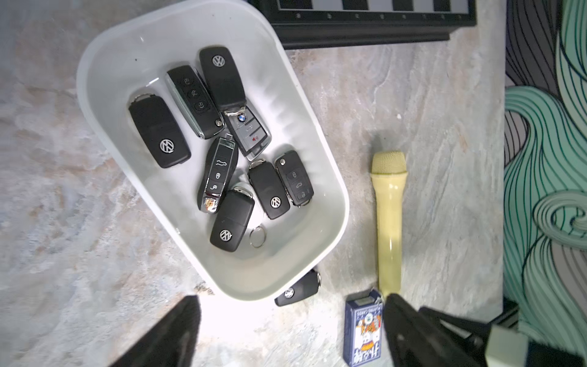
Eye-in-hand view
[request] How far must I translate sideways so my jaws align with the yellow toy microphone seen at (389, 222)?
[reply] 14.5 cm to the right
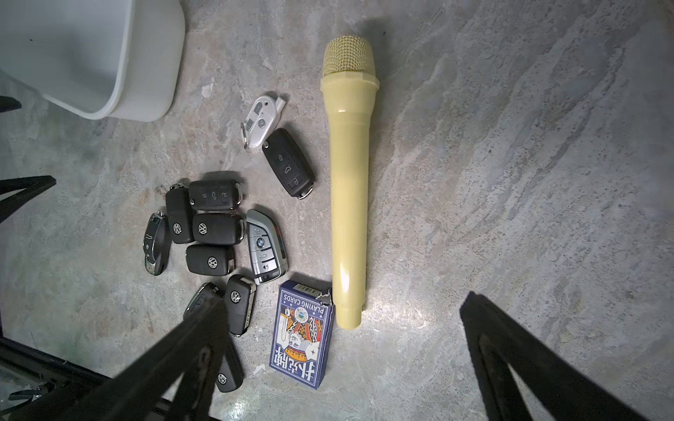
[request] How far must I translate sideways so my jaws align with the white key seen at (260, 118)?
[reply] 8.7 cm to the left
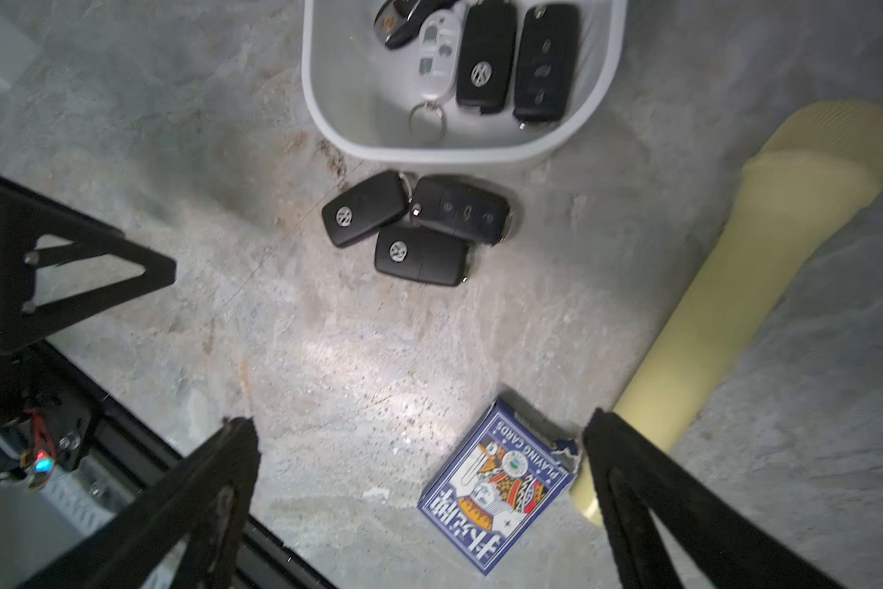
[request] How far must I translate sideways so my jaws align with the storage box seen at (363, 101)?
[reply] 4.1 cm to the left
